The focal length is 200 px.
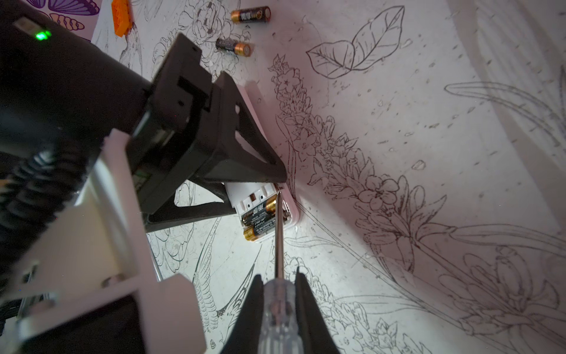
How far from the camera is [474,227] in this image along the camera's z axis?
105 mm

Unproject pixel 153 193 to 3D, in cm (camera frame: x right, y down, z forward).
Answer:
(-6.5, 1.0, 10.5)

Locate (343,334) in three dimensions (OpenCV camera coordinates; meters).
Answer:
(0.045, 0.104, 0.137)

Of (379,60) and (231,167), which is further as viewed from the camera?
(379,60)

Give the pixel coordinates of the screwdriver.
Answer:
[278,239]

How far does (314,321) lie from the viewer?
62 millimetres

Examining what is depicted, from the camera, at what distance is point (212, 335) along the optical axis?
0.206 meters

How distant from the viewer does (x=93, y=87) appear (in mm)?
83

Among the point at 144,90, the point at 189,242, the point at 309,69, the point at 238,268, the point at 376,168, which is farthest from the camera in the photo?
the point at 189,242

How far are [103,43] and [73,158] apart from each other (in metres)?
0.505

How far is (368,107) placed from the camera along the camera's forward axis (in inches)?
5.27

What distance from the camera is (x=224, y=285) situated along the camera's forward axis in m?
0.199

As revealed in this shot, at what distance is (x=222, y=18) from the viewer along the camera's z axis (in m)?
0.215

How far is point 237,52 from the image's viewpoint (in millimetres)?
192

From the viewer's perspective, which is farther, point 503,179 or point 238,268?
point 238,268

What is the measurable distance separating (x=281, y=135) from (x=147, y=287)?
130 mm

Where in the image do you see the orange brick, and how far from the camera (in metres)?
(121, 15), 0.331 metres

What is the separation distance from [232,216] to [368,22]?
18.4cm

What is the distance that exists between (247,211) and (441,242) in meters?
0.132
